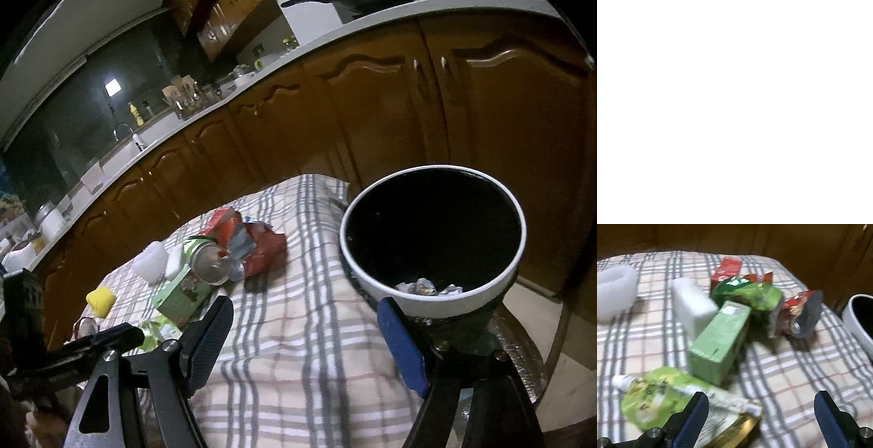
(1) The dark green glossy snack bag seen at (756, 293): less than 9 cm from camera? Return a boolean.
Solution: false
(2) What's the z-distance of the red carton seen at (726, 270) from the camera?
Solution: approx. 27.1 cm
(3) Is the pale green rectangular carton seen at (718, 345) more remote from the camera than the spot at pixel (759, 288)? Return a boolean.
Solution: false
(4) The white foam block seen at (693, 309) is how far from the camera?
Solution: approx. 19.9 cm
